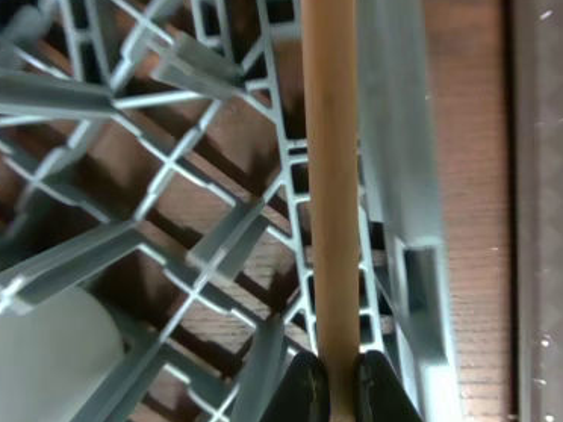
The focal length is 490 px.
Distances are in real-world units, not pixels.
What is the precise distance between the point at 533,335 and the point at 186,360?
15.7 centimetres

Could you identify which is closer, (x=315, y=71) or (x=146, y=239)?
(x=315, y=71)

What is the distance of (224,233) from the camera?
5.77 inches

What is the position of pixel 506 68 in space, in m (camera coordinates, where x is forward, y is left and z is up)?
(0.196, -0.094, 0.060)

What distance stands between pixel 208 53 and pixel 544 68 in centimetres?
14.1

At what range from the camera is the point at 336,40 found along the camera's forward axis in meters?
0.072

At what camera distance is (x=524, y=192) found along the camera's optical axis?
204 millimetres

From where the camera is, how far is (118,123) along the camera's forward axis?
0.212 m

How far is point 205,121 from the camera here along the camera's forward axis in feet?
0.662

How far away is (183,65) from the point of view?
0.124m

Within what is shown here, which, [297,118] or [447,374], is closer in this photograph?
[447,374]

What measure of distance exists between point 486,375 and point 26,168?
217mm

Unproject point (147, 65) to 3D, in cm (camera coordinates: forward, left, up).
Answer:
(20.3, 5.3, 5.9)

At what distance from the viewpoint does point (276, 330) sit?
0.686 ft

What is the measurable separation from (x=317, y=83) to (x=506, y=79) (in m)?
0.155

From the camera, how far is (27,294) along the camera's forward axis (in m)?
0.135

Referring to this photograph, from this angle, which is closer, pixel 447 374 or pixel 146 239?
pixel 447 374

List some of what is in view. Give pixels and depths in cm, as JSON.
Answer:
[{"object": "wooden chopstick", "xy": [329, 158], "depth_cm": 7.9}, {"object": "grey dishwasher rack", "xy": [192, 257], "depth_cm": 12.7}]
